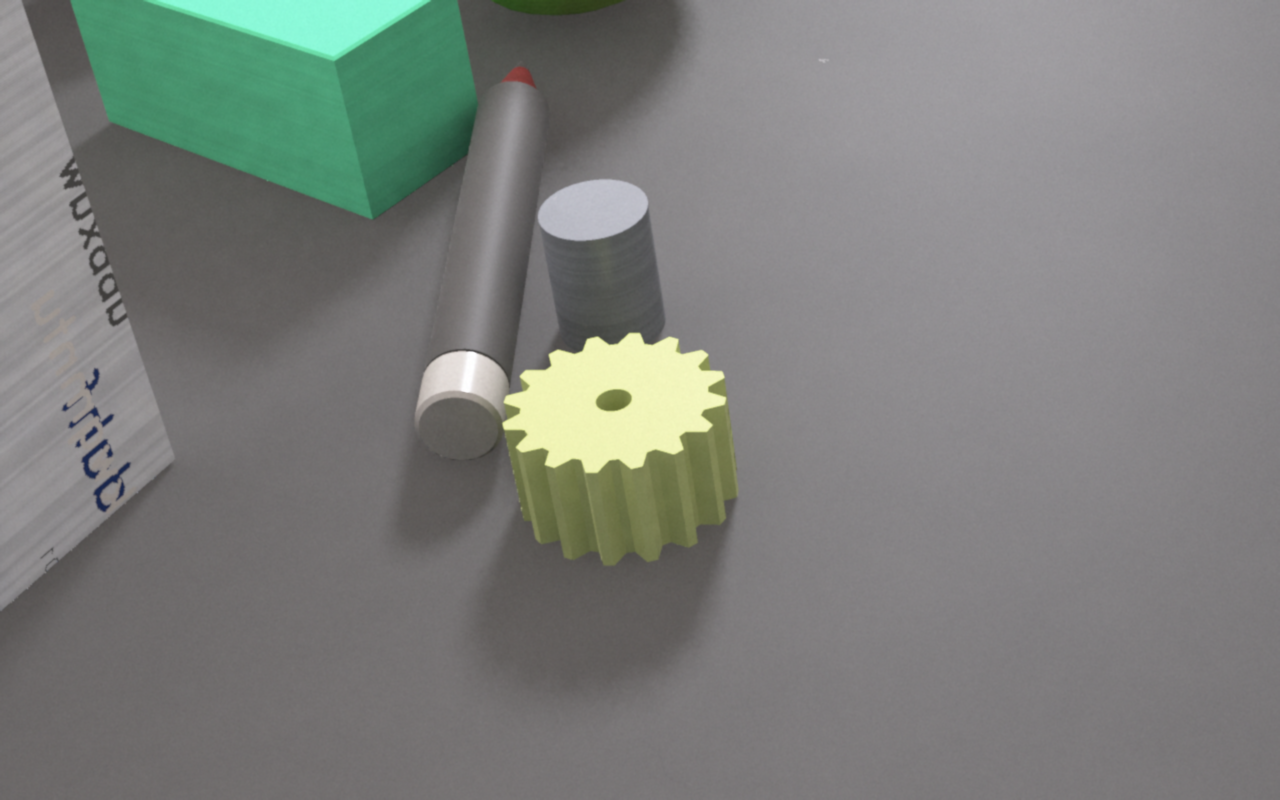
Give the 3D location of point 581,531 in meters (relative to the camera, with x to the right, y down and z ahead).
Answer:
(-0.011, 0.024, 0.408)

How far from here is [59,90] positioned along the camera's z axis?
1.941 ft

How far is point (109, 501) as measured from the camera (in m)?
0.44

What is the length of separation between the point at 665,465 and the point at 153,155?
0.709 feet

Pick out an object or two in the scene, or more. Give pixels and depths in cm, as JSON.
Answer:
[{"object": "gear", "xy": [622, 448], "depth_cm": 39.9}]

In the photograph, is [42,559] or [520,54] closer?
[42,559]

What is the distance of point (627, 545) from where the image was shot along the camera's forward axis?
0.41m

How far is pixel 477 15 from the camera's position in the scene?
1.949 feet

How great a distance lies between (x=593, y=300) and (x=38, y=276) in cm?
11.2

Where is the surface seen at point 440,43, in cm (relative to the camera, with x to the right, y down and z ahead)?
(-4.7, -8.4, 51.5)

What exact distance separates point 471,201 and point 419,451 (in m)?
0.07

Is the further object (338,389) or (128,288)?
(128,288)

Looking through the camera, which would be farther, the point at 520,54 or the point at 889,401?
the point at 520,54

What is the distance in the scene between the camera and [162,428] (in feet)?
1.46

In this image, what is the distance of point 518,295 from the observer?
0.46 m

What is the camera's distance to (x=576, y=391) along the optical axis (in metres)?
0.41

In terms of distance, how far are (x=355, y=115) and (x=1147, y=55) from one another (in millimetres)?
191

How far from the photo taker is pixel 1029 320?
45.1 centimetres
